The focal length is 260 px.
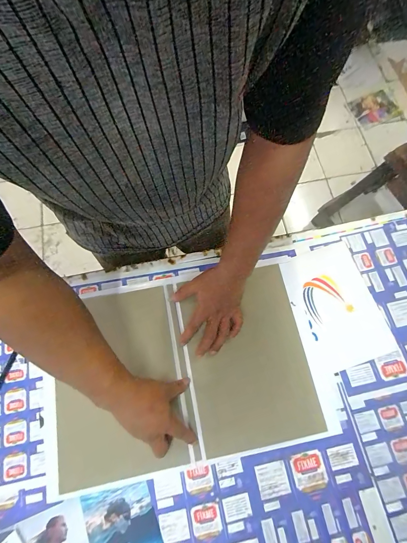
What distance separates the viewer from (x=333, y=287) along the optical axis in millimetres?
507

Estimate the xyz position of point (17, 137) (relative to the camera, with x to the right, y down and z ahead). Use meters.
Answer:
(-0.133, -0.096, 0.185)

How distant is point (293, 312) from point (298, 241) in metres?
0.147

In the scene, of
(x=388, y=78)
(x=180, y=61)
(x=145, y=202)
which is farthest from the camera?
(x=388, y=78)

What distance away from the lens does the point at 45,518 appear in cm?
39.9

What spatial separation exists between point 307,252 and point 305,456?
0.357m

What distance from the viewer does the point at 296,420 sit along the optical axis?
43.6cm

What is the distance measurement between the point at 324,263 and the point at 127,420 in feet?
1.450

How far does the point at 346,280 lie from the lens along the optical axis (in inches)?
20.10

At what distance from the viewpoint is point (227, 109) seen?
21.8 centimetres

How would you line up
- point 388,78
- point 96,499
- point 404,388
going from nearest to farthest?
point 96,499 < point 404,388 < point 388,78

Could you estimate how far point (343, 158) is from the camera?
58.83 inches

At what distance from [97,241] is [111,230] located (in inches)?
2.67

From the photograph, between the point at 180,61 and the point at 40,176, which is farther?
the point at 40,176

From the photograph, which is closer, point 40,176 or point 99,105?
point 99,105

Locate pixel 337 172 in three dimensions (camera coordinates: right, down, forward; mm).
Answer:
(757, -557, 1469)

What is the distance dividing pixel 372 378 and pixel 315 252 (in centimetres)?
24.7

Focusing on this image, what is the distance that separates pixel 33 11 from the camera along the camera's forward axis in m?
0.138

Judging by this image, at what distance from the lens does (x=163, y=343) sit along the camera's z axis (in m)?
0.474

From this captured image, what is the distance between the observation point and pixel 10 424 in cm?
43.7

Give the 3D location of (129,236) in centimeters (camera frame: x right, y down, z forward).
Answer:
(-13.8, -6.4, 48.4)

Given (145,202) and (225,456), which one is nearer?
(145,202)

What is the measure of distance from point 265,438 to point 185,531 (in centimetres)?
18.0
